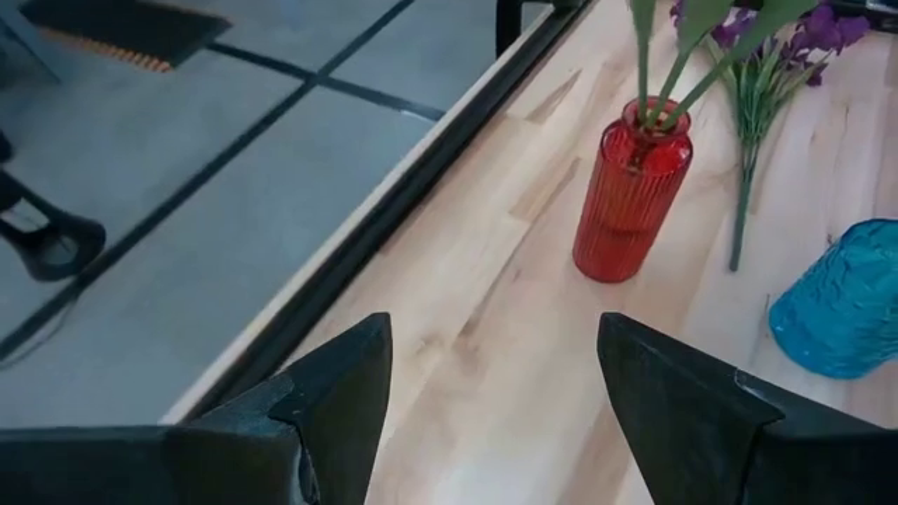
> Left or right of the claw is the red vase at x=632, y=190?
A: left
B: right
B: right
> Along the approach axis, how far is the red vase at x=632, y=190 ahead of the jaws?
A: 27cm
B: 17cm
B: 17cm
